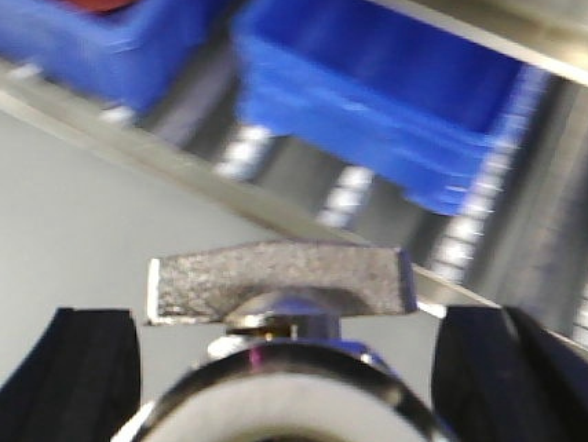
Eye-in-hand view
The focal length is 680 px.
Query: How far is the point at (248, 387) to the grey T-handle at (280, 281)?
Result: 1.3 in
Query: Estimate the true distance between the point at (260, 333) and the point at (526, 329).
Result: 1.8 in
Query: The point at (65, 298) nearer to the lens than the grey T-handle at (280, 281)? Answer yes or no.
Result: no
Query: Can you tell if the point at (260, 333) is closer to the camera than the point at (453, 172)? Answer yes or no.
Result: yes
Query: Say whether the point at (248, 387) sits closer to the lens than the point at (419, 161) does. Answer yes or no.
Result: yes
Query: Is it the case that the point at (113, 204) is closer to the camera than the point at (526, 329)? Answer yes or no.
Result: no
